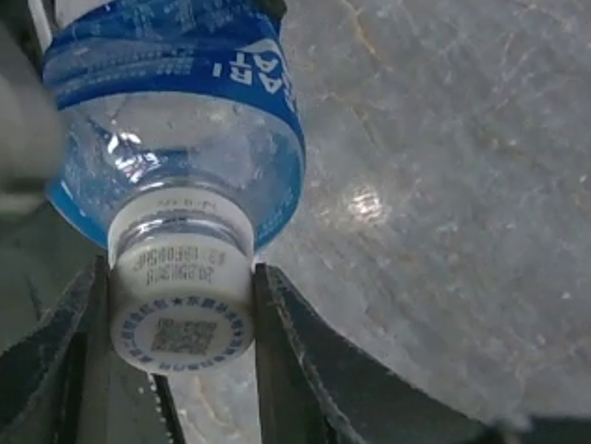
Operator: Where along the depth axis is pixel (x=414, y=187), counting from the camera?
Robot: 42.1 cm
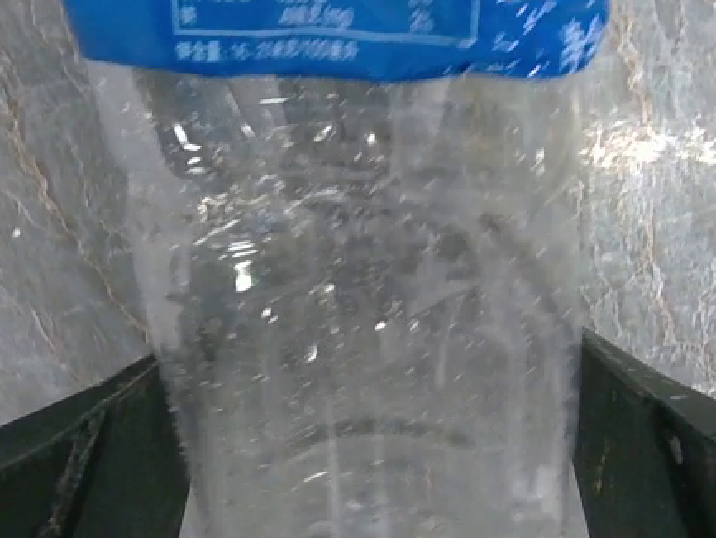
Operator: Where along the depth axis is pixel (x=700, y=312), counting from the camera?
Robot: 14.5 cm
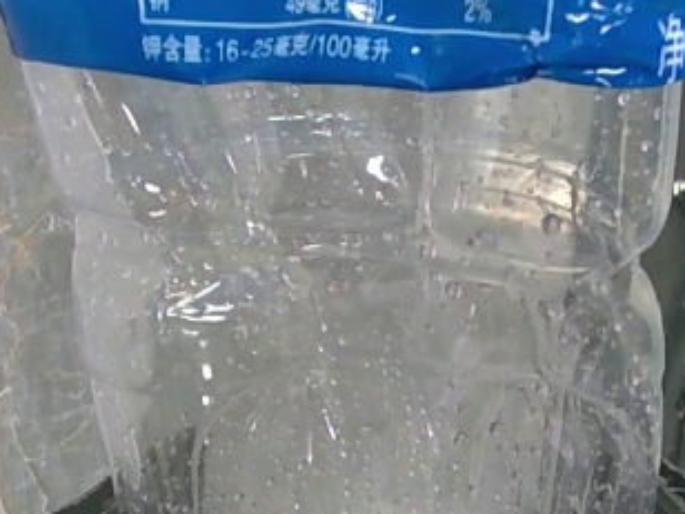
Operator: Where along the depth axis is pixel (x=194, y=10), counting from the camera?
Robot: 7.6 cm
